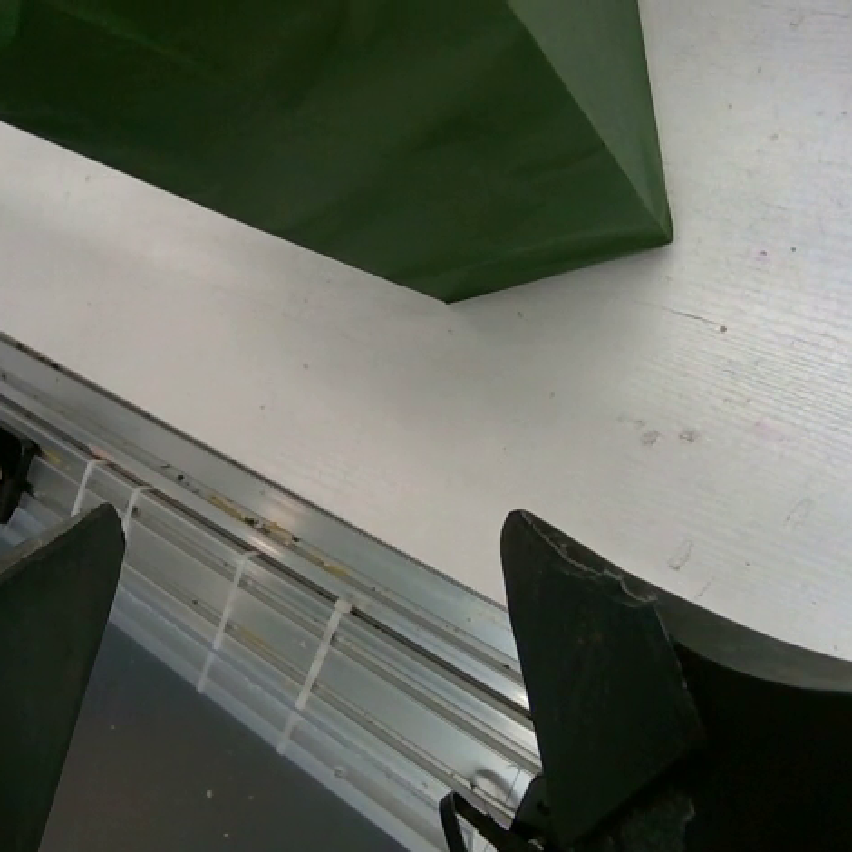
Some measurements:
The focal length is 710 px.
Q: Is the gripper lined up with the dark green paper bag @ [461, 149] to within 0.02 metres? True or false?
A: false
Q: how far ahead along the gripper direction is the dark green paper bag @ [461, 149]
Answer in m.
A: 0.115
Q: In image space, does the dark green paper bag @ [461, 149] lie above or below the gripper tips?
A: above
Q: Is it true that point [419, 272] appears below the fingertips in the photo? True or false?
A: false
